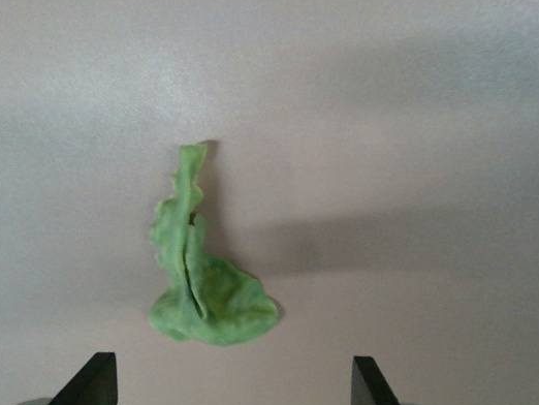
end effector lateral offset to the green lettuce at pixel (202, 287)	0.023m left
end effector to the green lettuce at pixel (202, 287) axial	0.070m
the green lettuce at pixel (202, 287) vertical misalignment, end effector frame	0.020m up
